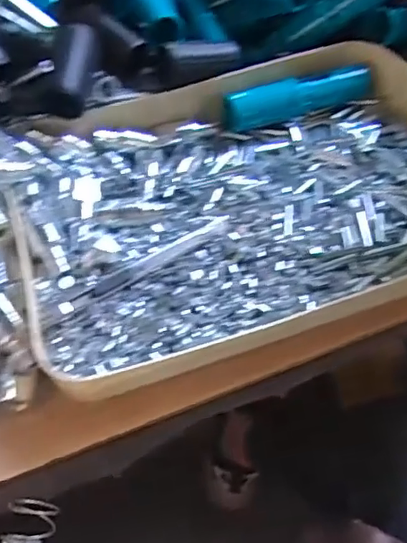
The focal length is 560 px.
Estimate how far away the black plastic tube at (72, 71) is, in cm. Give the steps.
Opposite edges: (77, 23), (73, 117)
Real size: about 6.8 cm
Apparent size = sqrt((77 - 73)^2 + (117 - 23)^2) = 94 px
Distance = focal length * real size / apparent size = 560 * 6.8 / 94 = 40.5 cm
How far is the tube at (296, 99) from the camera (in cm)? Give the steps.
Opposite edges: (223, 117), (371, 77)
Real size: about 12.3 cm
Apparent size = sqrt((371 - 223)^2 + (117 - 77)^2) = 153 px
Distance = focal length * real size / apparent size = 560 * 12.3 / 153 = 45.0 cm
